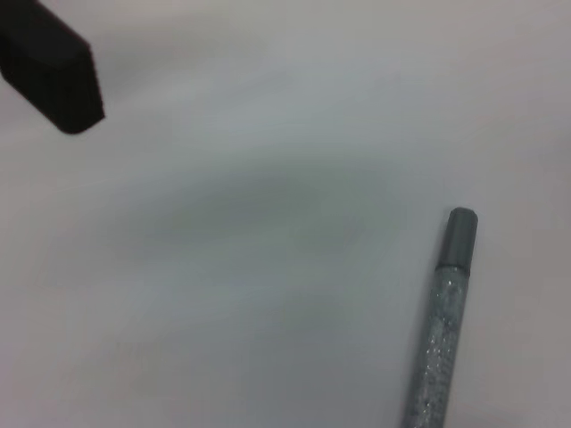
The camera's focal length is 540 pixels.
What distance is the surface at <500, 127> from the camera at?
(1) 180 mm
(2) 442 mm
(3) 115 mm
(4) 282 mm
4
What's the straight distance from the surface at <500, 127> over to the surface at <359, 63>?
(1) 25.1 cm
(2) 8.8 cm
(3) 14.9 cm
2
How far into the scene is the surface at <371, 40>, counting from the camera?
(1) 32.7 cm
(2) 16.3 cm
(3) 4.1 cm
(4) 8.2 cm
1
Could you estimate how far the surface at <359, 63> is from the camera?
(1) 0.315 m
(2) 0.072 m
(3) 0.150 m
1
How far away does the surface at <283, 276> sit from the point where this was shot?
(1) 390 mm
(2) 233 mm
2
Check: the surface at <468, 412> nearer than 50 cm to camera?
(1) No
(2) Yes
2
